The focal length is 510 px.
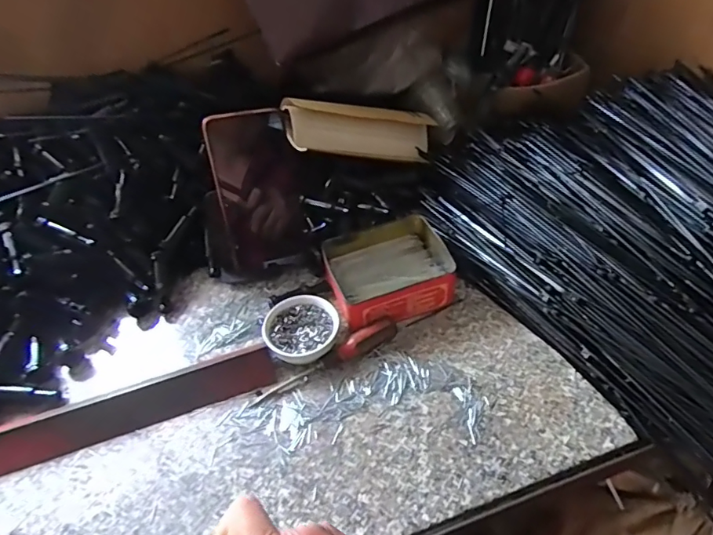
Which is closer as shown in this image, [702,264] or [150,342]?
[702,264]

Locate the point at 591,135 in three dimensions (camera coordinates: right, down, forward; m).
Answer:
(0.262, -0.147, 0.551)

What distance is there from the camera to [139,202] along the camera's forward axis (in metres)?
0.59

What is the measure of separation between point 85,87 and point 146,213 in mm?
187

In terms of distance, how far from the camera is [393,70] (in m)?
0.72

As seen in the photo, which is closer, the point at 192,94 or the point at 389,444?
the point at 389,444

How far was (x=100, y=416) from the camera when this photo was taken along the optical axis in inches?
18.57

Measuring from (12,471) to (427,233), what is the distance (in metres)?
0.46

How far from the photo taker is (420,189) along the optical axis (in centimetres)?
64.7

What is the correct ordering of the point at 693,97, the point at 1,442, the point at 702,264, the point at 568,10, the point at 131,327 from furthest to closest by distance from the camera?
1. the point at 568,10
2. the point at 131,327
3. the point at 693,97
4. the point at 1,442
5. the point at 702,264

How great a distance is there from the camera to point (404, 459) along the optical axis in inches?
16.81

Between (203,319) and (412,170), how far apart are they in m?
0.31

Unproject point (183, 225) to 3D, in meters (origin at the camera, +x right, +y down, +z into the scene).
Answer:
(-0.202, -0.049, 0.609)

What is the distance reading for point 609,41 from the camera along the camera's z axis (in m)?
0.69

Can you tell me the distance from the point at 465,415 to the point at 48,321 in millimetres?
430

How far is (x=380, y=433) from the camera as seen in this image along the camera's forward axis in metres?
0.45

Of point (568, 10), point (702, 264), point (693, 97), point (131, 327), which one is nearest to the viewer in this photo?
point (702, 264)

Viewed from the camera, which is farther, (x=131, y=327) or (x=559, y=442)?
(x=131, y=327)

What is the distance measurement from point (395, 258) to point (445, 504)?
0.881 ft

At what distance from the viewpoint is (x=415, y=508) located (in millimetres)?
397

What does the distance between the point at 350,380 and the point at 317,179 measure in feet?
0.86

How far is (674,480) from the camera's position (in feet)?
2.37

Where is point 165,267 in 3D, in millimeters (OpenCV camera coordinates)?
(-218, 1, 597)
